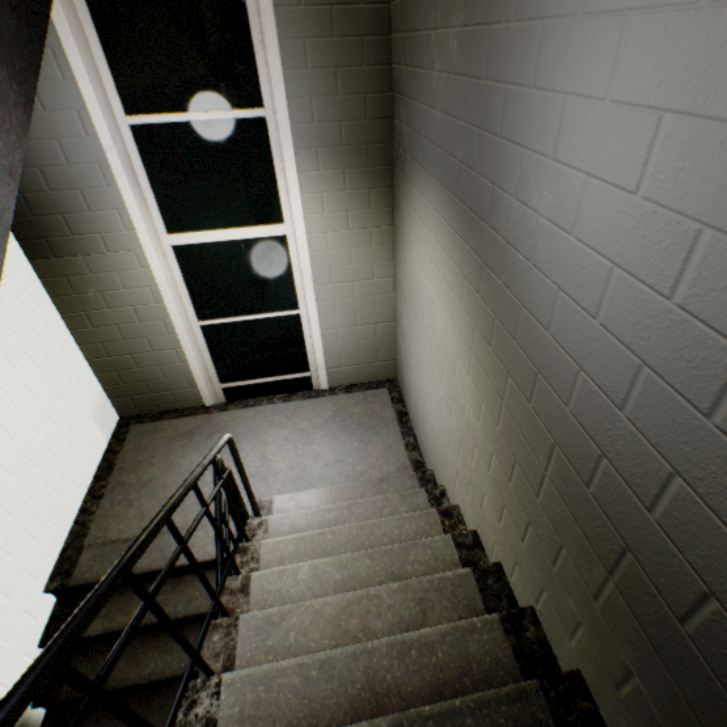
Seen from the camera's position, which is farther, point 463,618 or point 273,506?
point 273,506

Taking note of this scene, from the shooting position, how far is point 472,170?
187 cm

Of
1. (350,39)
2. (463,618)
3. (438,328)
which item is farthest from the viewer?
(350,39)

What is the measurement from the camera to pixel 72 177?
3.23 m

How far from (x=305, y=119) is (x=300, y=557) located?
309 cm

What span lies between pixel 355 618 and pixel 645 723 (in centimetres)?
122

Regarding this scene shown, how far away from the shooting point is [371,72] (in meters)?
3.08

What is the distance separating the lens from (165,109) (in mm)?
3211

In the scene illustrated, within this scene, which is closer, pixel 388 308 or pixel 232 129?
pixel 232 129

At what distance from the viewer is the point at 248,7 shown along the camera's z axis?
291 centimetres

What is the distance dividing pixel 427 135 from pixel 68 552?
3.97 metres

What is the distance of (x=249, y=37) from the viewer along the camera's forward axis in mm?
3028

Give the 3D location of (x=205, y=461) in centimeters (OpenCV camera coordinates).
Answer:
(-80, 50, 216)

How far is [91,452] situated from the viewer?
13.0 ft

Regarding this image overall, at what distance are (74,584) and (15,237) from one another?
2.67 m

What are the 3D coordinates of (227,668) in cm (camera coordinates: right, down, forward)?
(-60, 136, 188)

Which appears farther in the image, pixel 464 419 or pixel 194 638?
pixel 194 638

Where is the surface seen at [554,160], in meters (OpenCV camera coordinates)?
(0.58, -0.61, 1.24)

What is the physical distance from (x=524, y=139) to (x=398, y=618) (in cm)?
209

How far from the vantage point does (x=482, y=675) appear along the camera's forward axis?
1.63 meters

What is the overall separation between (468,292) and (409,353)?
1759 millimetres

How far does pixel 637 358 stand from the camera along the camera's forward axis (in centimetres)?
100

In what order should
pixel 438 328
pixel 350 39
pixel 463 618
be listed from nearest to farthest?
pixel 463 618 < pixel 438 328 < pixel 350 39
